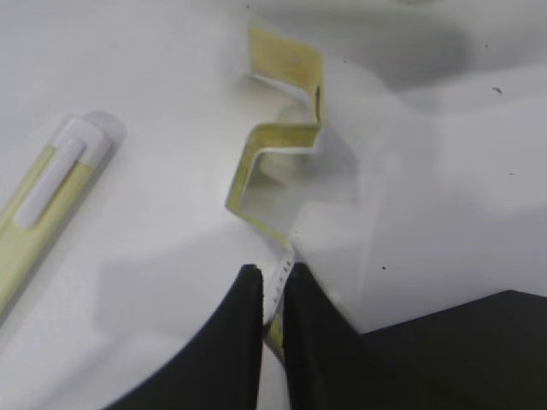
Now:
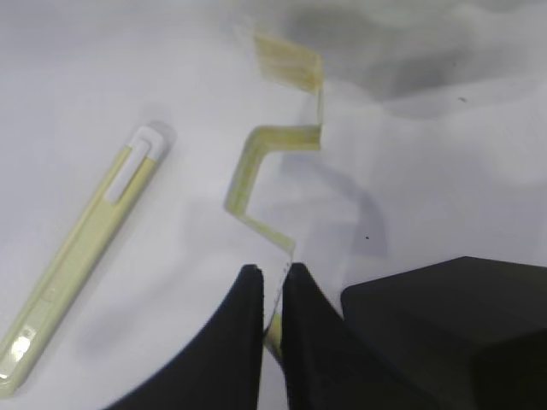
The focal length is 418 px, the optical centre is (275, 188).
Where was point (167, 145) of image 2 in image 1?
[111, 143]
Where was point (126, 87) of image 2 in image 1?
[54, 65]
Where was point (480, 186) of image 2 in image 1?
[520, 197]
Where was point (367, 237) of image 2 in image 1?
[380, 266]
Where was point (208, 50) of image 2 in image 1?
[168, 18]
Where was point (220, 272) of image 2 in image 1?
[185, 318]
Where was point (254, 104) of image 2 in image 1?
[231, 90]
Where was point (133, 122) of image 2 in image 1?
[64, 113]
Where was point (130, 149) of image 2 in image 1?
[54, 149]
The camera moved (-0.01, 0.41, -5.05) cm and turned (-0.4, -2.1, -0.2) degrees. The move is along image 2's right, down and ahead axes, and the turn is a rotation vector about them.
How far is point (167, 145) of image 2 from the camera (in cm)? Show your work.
Match in image 1: (111, 143)
Lens distortion: small
Without the rotation = (111, 143) rotated by (0.4, 2.1, 0.2) degrees = (128, 140)
Parallax in x = 128 - 167 = -39 px
Pixels from centre = 128 - 275 = -147 px
Depth = (focal length × move right - pixels from centre × move ahead) / parallax = (418 × (-0.01) - (-147) × (-5.05)) / (-39) = (-4.18 - 742.35) / (-39) = -746.53 / (-39) = 19.1 cm
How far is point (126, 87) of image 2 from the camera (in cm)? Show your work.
Match in image 1: (54, 65)
Lens distortion: small
Without the rotation = (54, 65) rotated by (0.4, 2.1, 0.2) degrees = (73, 63)
Parallax in x = 73 - 126 = -53 px
Pixels from centre = 73 - 275 = -202 px
Depth = (focal length × move right - pixels from centre × move ahead) / parallax = (418 × (-0.01) - (-202) × (-5.05)) / (-53) = (-4.18 - 1020.1) / (-53) = -1024.28 / (-53) = 19.3 cm
